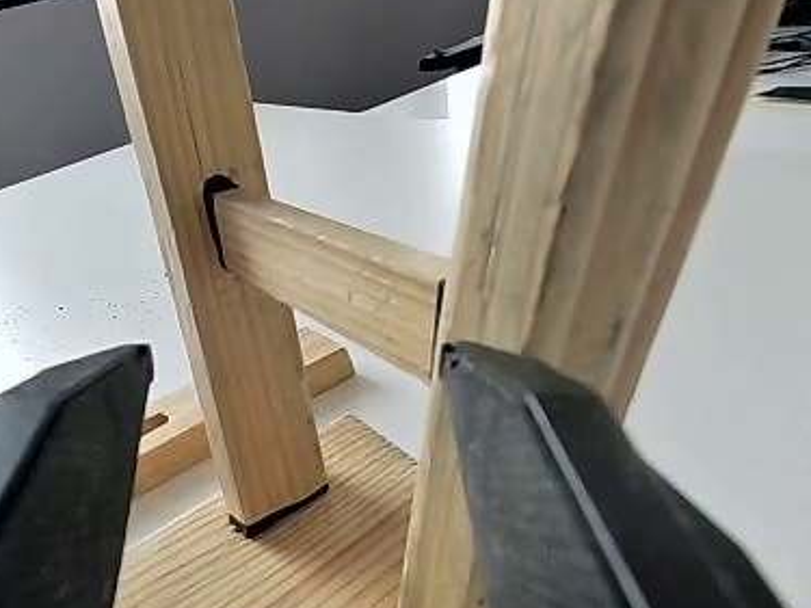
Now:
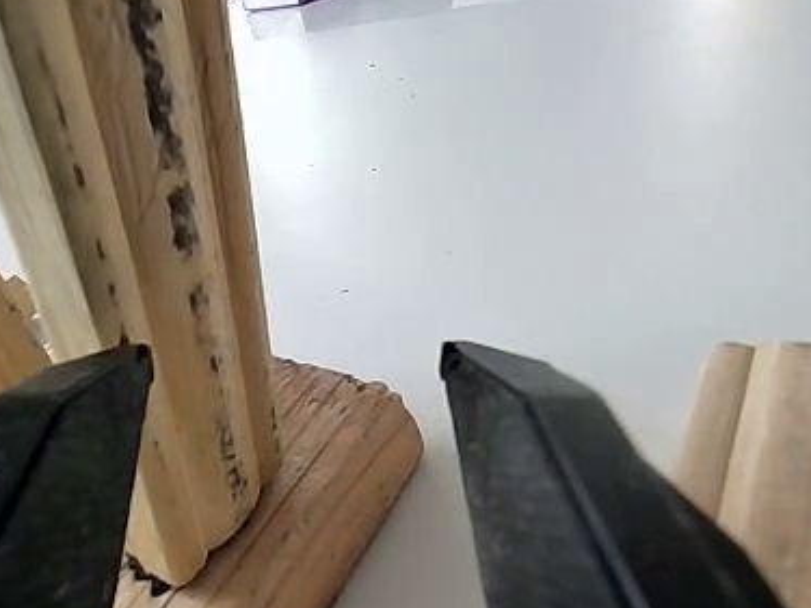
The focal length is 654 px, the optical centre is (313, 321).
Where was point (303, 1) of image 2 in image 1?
hidden
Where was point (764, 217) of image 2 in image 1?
out of view
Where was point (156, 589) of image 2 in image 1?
out of view
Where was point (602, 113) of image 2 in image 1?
out of view
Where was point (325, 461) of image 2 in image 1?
out of view
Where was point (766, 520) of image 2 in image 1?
out of view
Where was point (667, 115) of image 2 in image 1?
out of view
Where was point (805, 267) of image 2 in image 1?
out of view
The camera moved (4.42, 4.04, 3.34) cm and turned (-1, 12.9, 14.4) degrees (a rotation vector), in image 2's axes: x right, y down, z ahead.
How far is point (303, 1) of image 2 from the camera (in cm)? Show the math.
In image 1: hidden, so can't triangulate
Estimated depth ≈ 69.6 cm
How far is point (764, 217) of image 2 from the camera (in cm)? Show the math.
In image 1: out of view, so can't triangulate
Estimated depth ≈ 20.0 cm
